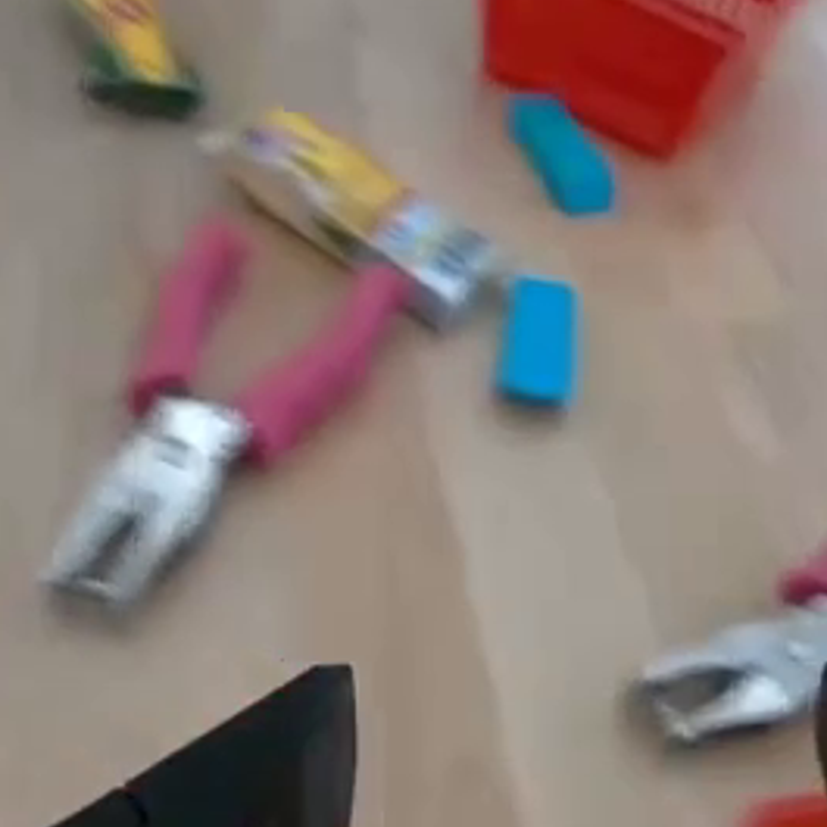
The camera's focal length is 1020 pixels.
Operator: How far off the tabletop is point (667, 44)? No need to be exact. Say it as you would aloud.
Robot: five centimetres
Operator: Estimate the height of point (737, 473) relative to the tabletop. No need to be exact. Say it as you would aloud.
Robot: zero centimetres
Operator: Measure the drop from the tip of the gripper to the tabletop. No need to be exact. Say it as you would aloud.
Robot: eleven centimetres
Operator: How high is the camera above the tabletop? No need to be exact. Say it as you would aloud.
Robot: twenty centimetres
